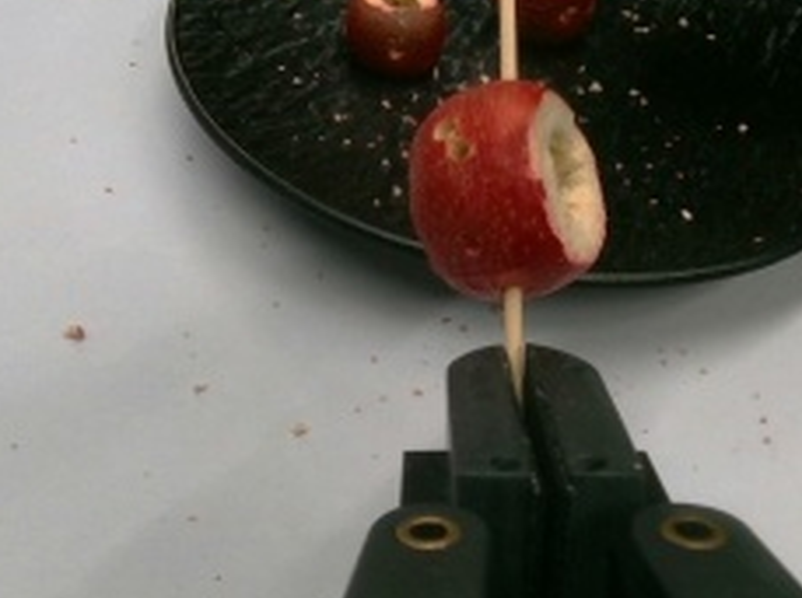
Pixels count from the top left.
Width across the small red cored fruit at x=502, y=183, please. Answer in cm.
2.2
